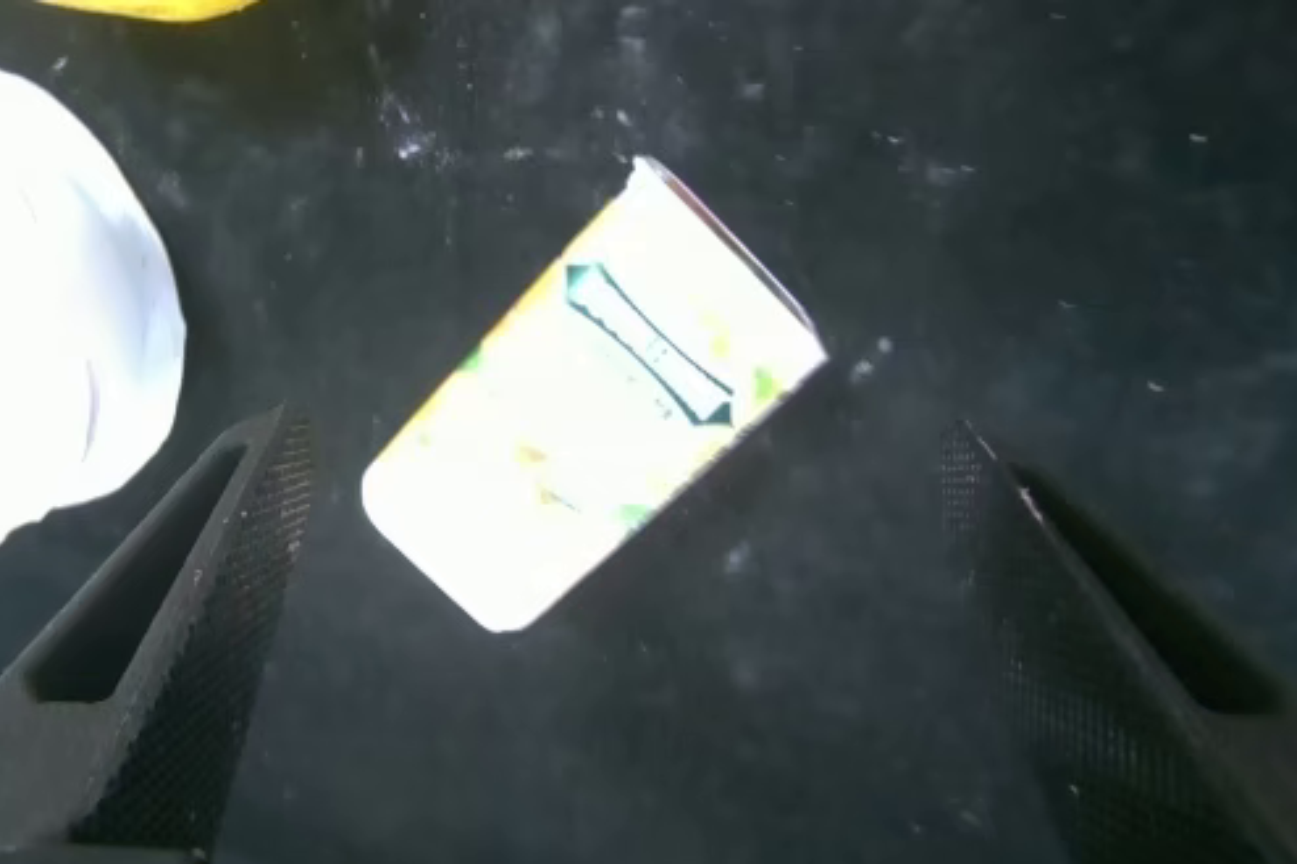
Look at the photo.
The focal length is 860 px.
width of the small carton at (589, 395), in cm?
Approximately 4.2 centimetres.

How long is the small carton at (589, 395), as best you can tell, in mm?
Best guess, 82 millimetres.

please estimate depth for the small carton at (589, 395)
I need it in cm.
14.1 centimetres, roughly.

